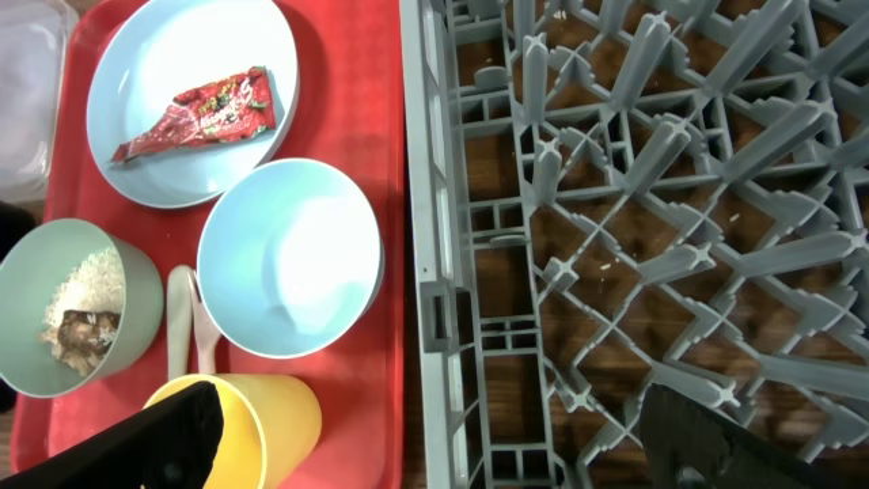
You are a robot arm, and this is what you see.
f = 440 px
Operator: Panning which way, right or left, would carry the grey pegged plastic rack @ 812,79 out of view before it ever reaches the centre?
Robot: left
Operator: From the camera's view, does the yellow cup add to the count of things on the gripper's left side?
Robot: yes
